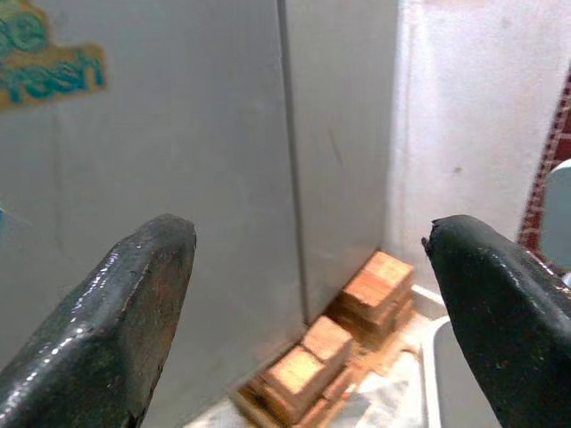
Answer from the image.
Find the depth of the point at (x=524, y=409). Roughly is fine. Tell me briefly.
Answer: About 0.06 m from the camera.
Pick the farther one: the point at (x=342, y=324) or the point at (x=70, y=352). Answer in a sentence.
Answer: The farther one is the point at (x=342, y=324).
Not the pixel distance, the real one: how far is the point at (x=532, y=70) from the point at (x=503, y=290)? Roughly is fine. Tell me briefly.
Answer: Roughly 0.77 m.
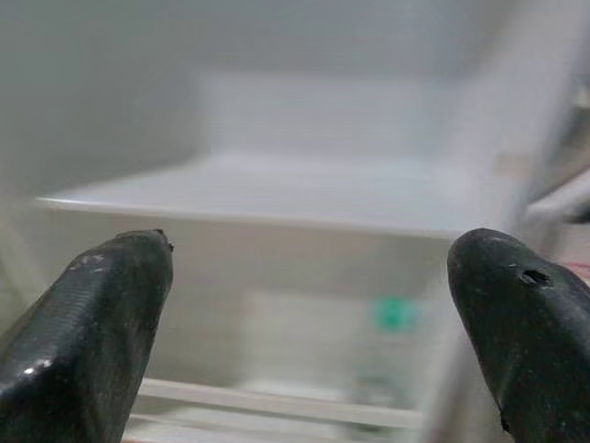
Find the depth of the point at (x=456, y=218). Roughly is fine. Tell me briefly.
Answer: About 0.33 m from the camera.
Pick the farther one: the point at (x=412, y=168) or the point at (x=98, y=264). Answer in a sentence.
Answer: The farther one is the point at (x=412, y=168).
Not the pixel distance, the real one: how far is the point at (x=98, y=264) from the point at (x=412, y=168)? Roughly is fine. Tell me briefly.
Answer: Roughly 0.31 m.
